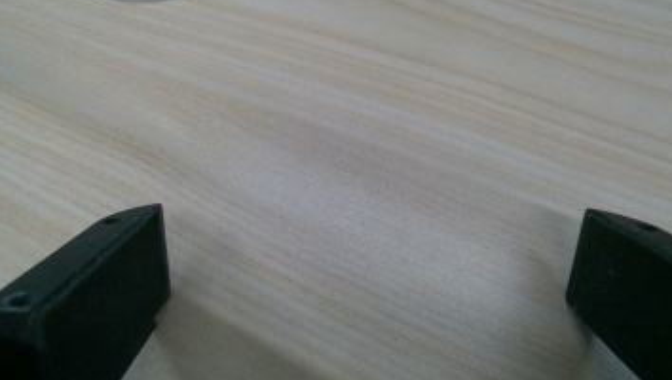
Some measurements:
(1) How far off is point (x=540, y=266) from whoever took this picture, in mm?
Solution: The camera is 126 millimetres from point (x=540, y=266).
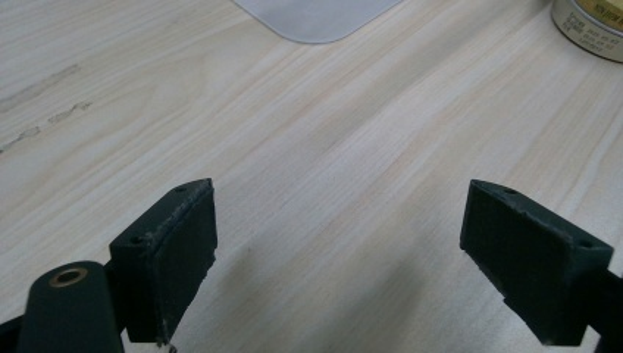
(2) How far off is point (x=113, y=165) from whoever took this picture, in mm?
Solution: The camera is 136 millimetres from point (x=113, y=165).
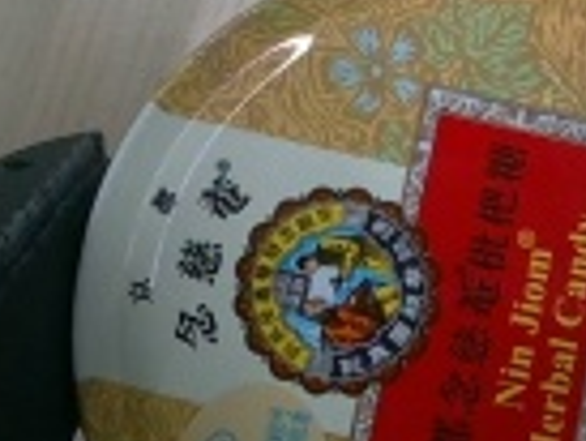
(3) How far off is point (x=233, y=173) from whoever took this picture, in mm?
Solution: The camera is 80 millimetres from point (x=233, y=173).
